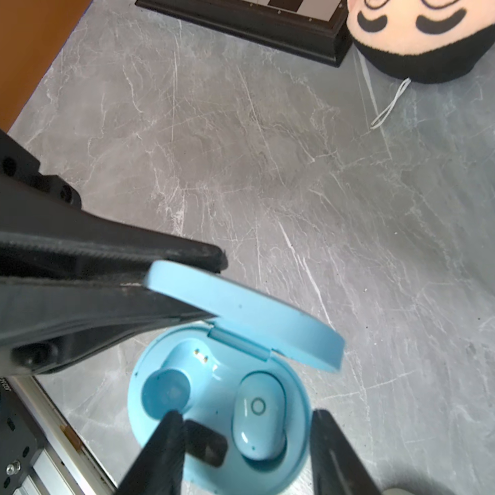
Sideways, where's the blue earbud at (x=259, y=405) compared to the fingertips (millimeters)?
=> 5 mm to the right
How far forward of the tool tip is the blue charging case at (x=192, y=370), along the tool axis (millimeters)?
=> Approximately 19 mm
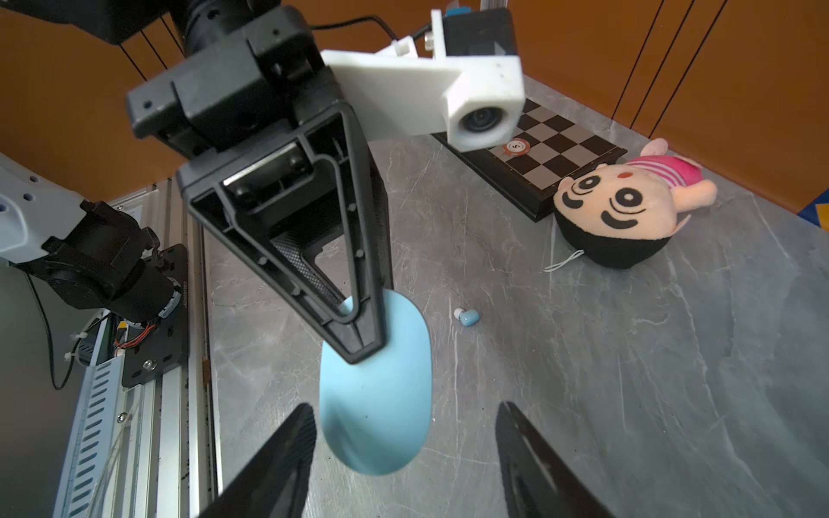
Sideways, where's the plush toy at (x=617, y=207) compared to the fingertips (millimeters)?
=> 217 mm to the right
How far forward of the tool tip is the plush toy at (x=617, y=207), along the tool axis (millimeters)?
=> Approximately 215 mm
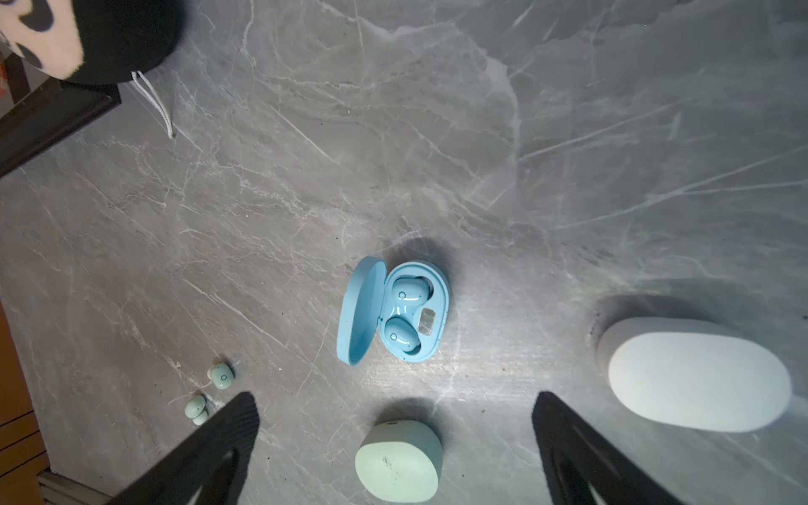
Sideways, where's the light blue earbud at (x=400, y=333) compared to the fingertips (millimeters)?
=> 5 mm to the right
How far forward of the tool tip is the light blue earbud at (x=400, y=333), along the tool axis (millimeters)?
=> Approximately 64 mm
